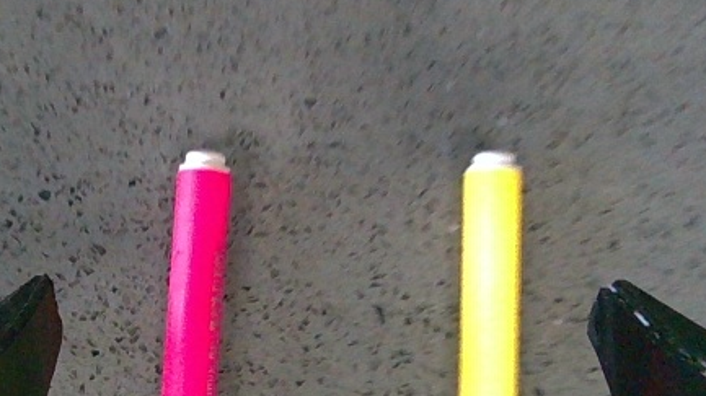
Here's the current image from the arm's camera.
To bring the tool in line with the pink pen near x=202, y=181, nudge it left.
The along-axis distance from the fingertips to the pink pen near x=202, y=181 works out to 8 cm.
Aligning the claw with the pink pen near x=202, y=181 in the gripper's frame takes 2 cm left and 3 cm down.
